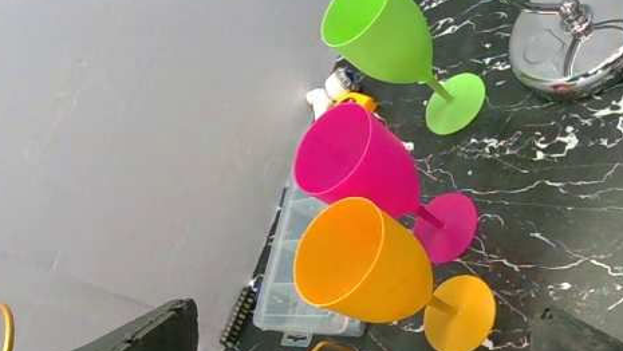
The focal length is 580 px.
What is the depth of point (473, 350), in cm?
50.3
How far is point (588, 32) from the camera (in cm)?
52.2
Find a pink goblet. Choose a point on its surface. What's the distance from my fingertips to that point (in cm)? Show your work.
Where the fingertips would meet: at (362, 314), depth: about 14.9 cm
Pink goblet: at (347, 138), depth: about 49.0 cm
Ahead = object depth - fingertip depth = 49.0 - 14.9 = 34.1 cm
Right of the fingertips: about -1.8 cm
Down from the fingertips: about -10.8 cm
Straight-line distance = sqrt(ahead^2 + right^2 + down^2) = sqrt(34.1^2 + (-1.8)^2 + (-10.8)^2) = 35.8 cm
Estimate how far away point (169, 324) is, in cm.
13.1
